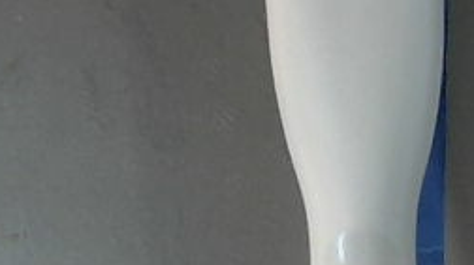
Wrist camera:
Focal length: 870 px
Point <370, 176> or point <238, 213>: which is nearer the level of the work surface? point <238, 213>
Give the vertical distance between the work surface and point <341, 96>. 5.6 centimetres
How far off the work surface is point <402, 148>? 5.6 centimetres
